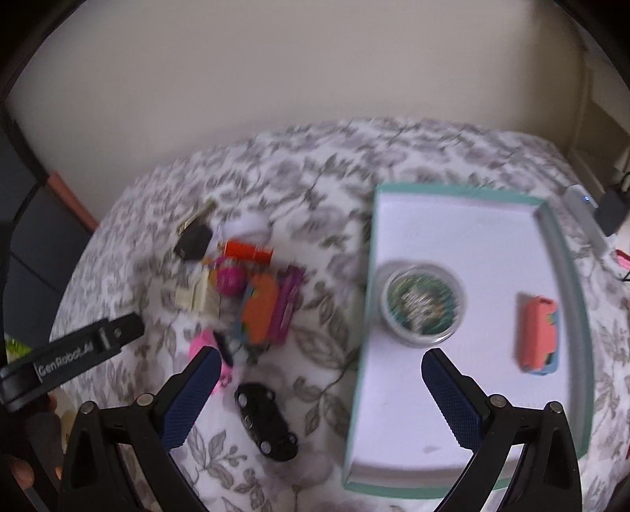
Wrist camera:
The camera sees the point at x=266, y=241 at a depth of 12 in.
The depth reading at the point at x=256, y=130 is 19 in.
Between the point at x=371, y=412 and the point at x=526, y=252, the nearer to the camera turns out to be the point at x=371, y=412.
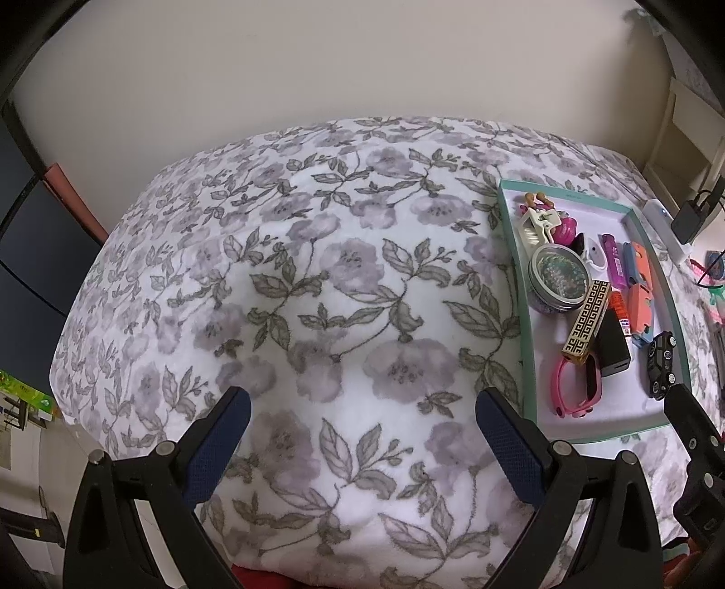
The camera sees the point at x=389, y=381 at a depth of 9 in.
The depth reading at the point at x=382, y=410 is 9 in.
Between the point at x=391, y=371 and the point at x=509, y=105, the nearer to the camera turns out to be the point at x=391, y=371.
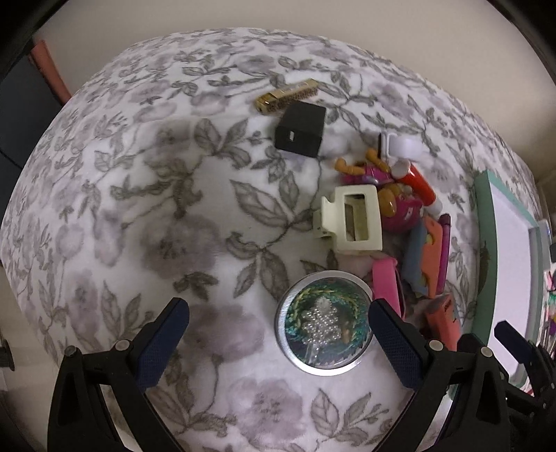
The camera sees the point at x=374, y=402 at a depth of 5 in.
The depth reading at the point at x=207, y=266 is 6 in.
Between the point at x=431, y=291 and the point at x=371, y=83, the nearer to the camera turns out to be the point at x=431, y=291.
